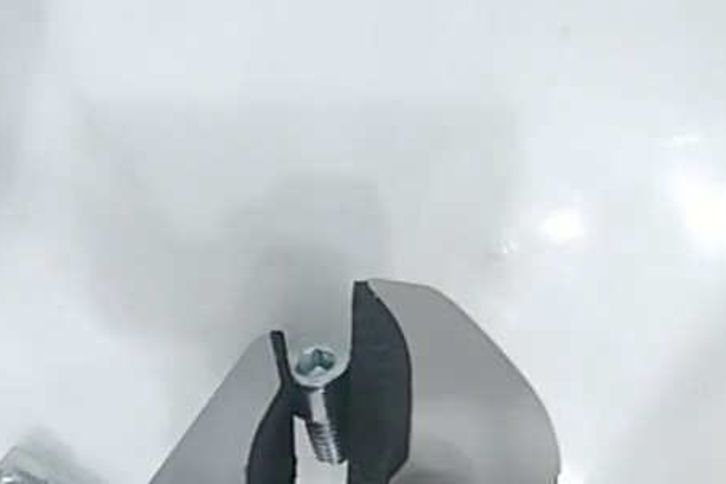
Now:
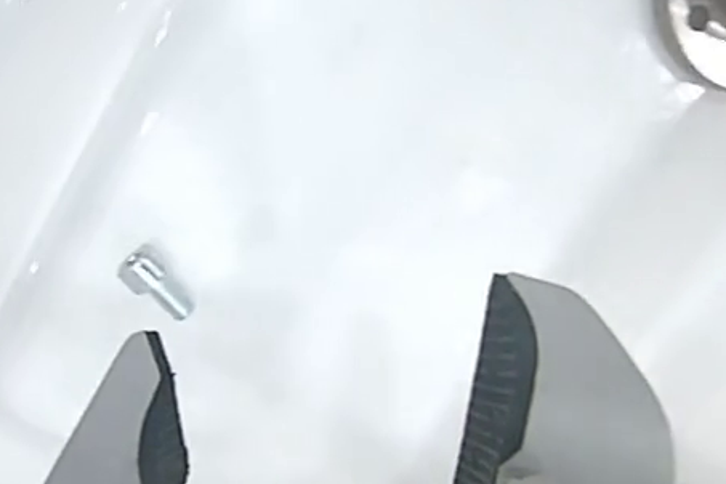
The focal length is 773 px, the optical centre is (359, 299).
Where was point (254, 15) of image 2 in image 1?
[82, 69]
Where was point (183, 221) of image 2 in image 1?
[71, 396]
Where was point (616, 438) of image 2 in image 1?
moved
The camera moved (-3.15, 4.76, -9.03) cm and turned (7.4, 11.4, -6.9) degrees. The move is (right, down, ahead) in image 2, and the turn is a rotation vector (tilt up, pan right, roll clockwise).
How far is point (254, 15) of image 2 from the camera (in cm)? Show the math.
Match in image 1: (82, 69)
Lens distortion: small
Without the rotation = (82, 69) rotated by (-7.4, -11.4, 6.9) degrees = (-67, 116)
Parallax in x = -67 − 254 = -321 px
Pixels from centre = -67 − 359 = -426 px
Depth = (focal length × move right − pixels from centre × move ahead) ÷ parallax = (773 × (-3.15) − (-426) × (-9.03)) ÷ (-321) = (-2434.95 − 3846.78) ÷ (-321) = -6281.73 ÷ (-321) = 19.6 cm
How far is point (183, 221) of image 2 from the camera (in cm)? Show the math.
Match in image 1: (71, 396)
Lens distortion: small
Without the rotation = (71, 396) rotated by (-7.4, -11.4, 6.9) degrees = (-148, 465)
Parallax in x = -148 − 183 = -331 px
Pixels from centre = -148 − 359 = -507 px
Depth = (focal length × move right − pixels from centre × move ahead) ÷ parallax = (773 × (-3.15) − (-507) × (-9.03)) ÷ (-331) = (-2434.95 − 4578.21) ÷ (-331) = -7013.16 ÷ (-331) = 21.2 cm
